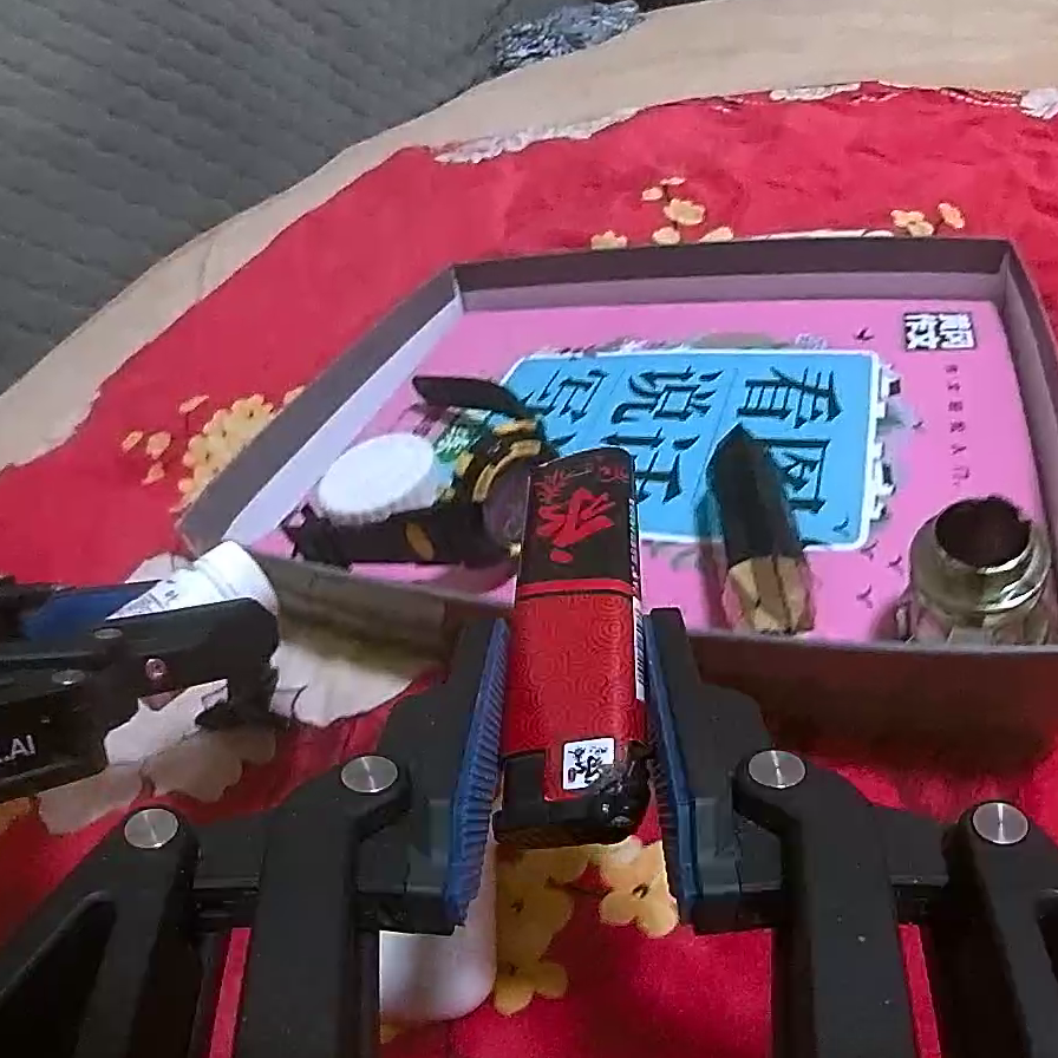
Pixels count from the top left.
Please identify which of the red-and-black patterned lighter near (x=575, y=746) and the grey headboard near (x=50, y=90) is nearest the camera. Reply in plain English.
Comparing the red-and-black patterned lighter near (x=575, y=746) with the grey headboard near (x=50, y=90), the nearer to the camera is the red-and-black patterned lighter.
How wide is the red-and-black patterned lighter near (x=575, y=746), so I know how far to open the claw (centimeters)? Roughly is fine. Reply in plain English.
The width of the red-and-black patterned lighter near (x=575, y=746) is 2 centimeters.
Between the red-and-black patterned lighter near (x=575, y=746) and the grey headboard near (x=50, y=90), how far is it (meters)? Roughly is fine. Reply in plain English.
The distance from the grey headboard near (x=50, y=90) to the red-and-black patterned lighter near (x=575, y=746) is 0.92 meters.
